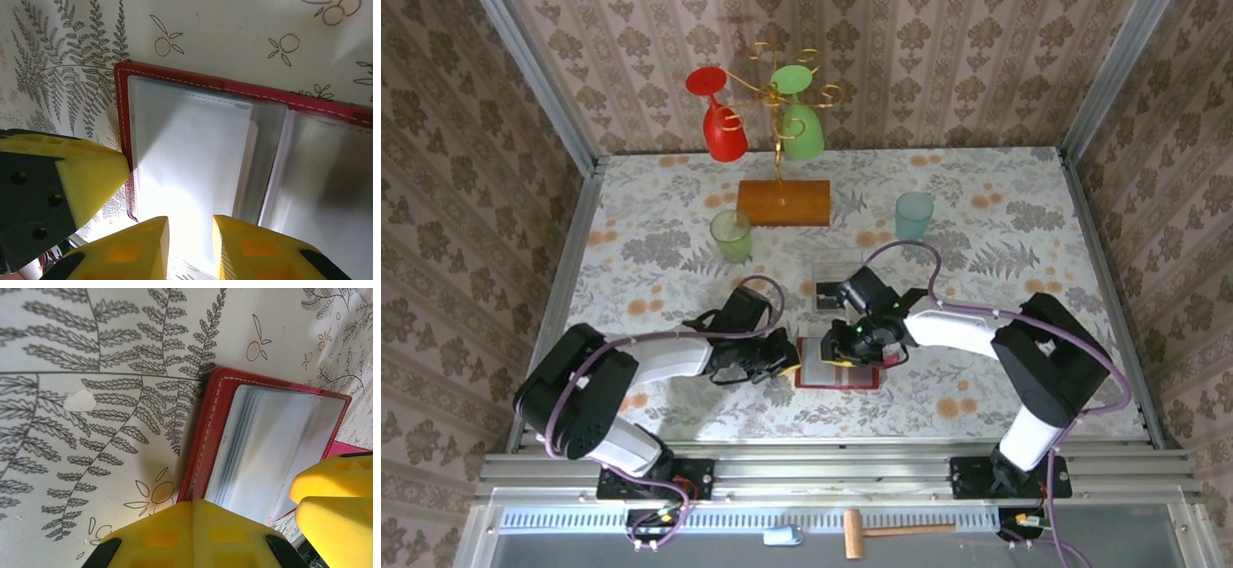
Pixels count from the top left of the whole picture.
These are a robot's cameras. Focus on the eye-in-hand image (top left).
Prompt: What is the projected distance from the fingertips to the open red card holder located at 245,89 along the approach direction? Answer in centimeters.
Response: 1.4 cm

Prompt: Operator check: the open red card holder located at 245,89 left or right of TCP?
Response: Right

